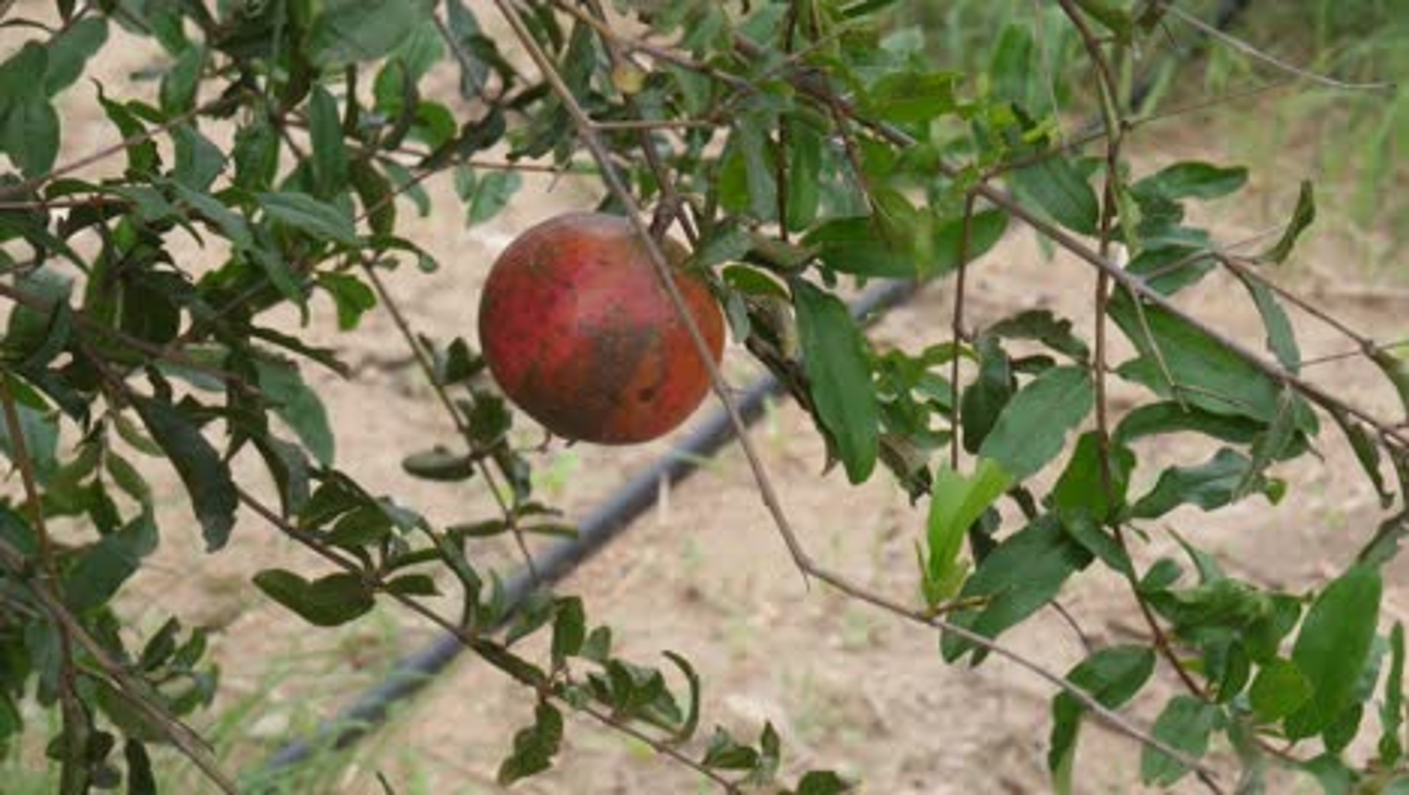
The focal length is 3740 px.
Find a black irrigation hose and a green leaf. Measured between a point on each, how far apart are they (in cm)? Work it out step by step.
Black irrigation hose: at (570, 549), depth ≈ 207.1 cm
Green leaf: at (838, 377), depth ≈ 113.9 cm
Offset across the image ≈ 14.6 cm
Depth offset = 207.1 - 113.9 = 93.2 cm
Straight-line distance = sqrt(offset across the image^2 + depth offset^2) = sqrt(14.6^2 + 93.2^2) = 94.3 cm
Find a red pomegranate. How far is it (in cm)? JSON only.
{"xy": [594, 332], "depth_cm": 115.6}
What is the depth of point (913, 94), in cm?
111.6
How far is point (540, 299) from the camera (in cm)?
116.9
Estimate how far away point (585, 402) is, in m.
1.173
